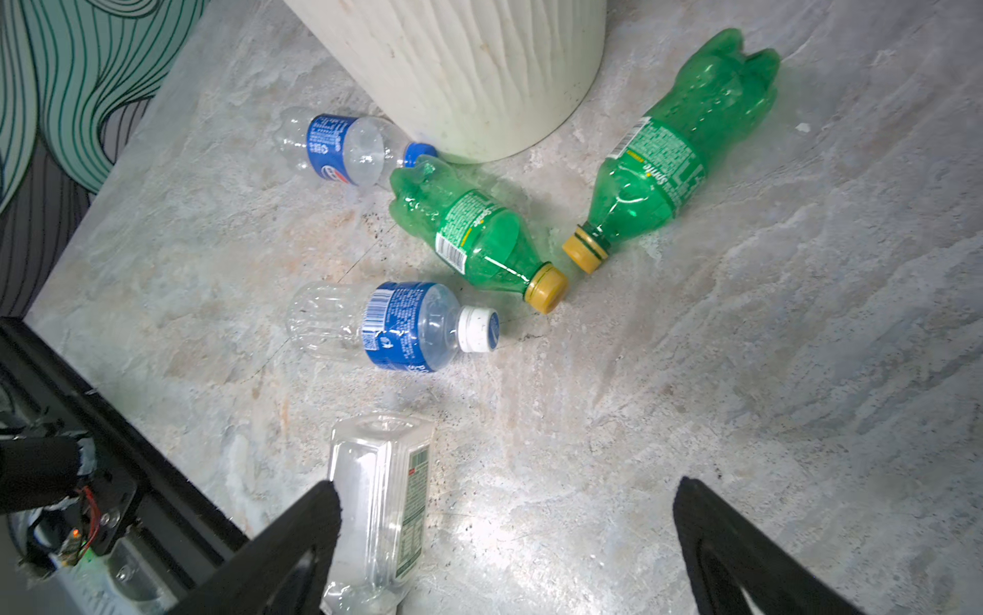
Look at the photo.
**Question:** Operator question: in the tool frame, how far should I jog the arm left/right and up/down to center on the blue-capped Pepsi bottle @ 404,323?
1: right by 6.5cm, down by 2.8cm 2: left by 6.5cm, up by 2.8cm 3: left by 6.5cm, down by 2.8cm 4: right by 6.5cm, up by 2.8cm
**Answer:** 3: left by 6.5cm, down by 2.8cm

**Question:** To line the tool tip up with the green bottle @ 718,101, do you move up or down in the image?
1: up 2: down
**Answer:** 1: up

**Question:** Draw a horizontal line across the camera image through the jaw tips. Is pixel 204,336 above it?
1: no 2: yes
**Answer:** 2: yes

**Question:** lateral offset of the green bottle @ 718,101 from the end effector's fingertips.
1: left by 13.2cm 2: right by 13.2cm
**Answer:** 2: right by 13.2cm

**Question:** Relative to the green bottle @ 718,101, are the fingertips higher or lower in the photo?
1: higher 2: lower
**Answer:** 2: lower

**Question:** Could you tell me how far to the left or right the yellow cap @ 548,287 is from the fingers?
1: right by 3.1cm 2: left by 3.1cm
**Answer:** 1: right by 3.1cm

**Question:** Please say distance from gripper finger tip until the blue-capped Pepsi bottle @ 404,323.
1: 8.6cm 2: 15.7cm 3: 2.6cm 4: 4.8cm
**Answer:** 2: 15.7cm

